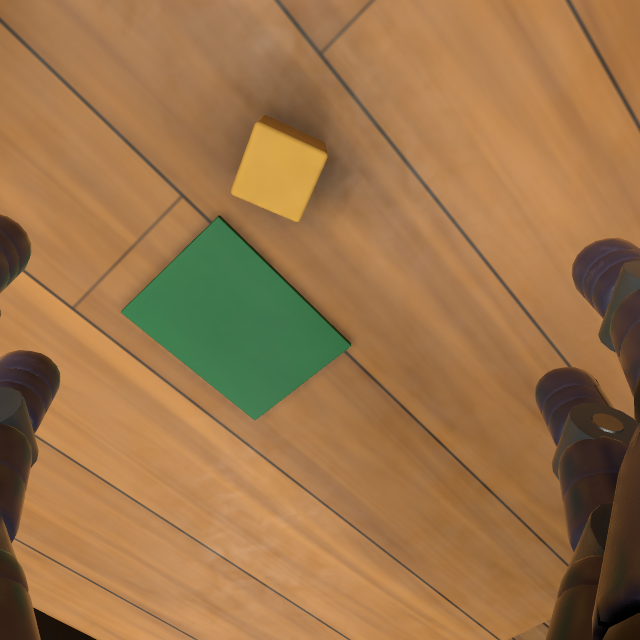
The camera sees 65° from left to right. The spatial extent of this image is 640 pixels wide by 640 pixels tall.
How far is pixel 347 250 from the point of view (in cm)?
39.9

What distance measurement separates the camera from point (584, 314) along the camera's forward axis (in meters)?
0.431

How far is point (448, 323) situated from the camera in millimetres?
432

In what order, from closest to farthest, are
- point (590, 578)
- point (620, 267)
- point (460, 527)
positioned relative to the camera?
point (590, 578) → point (620, 267) → point (460, 527)

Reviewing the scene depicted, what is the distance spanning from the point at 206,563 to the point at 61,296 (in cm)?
34.7

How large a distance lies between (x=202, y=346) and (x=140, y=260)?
0.288 ft

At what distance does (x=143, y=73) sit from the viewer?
33.7 cm

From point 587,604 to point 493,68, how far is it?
0.343 metres

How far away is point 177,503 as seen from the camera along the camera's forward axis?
524mm

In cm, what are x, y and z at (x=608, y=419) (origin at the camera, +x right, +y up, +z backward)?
(8.0, -2.8, -13.8)

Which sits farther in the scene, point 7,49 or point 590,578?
point 7,49

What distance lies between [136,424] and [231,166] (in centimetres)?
26.3

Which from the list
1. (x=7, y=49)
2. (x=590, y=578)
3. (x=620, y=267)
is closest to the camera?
(x=590, y=578)

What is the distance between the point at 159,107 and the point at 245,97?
0.199ft

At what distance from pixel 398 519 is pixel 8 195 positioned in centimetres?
47.6

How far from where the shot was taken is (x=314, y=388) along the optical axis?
0.460m

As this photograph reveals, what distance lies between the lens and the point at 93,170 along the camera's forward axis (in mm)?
366

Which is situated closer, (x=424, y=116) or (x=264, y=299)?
(x=424, y=116)

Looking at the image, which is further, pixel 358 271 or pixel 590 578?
pixel 358 271

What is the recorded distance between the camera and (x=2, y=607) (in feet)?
0.281

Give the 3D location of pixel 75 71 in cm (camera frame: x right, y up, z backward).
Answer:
(-16.5, 16.8, -33.6)

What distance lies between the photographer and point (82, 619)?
0.612m

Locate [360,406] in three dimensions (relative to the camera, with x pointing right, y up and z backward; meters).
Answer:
(0.038, -0.082, -0.471)
